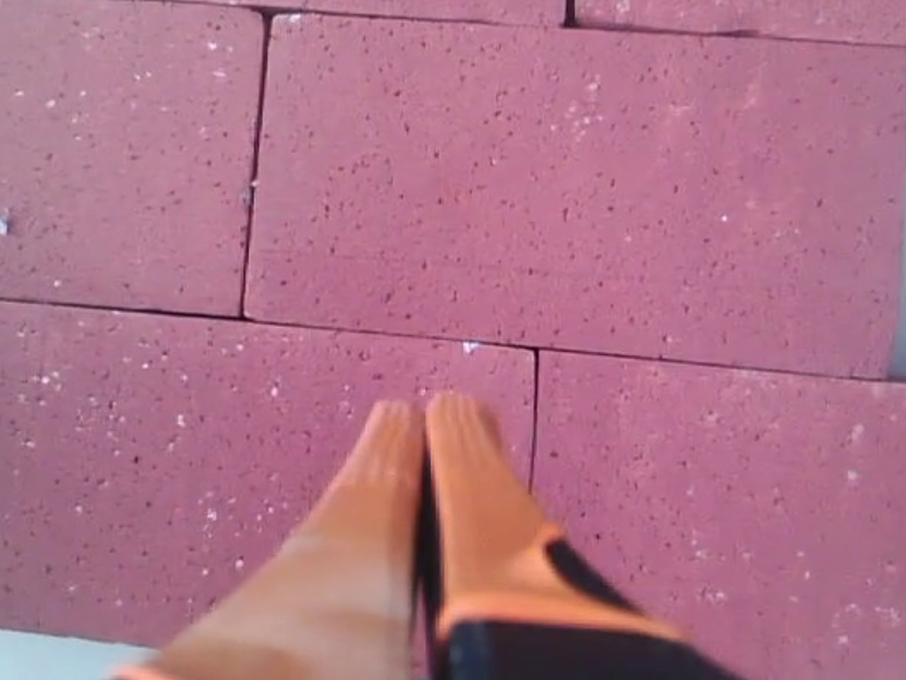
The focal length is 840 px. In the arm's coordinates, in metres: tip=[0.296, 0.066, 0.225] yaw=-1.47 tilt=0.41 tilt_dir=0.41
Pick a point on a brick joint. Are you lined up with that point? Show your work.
Brick joint: at (534, 395)
Going straight down, the gripper lands at: (491, 342)
Gap right in the picture ≈ 0.016 m
Gap up in the picture ≈ -0.019 m
Picture right, in the arm's axes = (cos(yaw), sin(yaw)) = (cos(-1.47), sin(-1.47)) = (0.101, -0.995)
Picture up, in the arm's axes = (-sin(yaw), cos(yaw)) = (0.995, 0.101)
Move = gap right × picture right + gap up × picture up = 0.016 × (0.101, -0.995) + (-0.019) × (0.995, 0.101) = (-0.017, -0.018) m
Goal = tip + move = (0.296, 0.066) + (-0.017, -0.018) = (0.279, 0.048) m
Length of the move = √((-0.017)² + (-0.018)²) = 0.025 m
Lined up (within 0.02 m)? 0.025 ≥ 0.02, so no
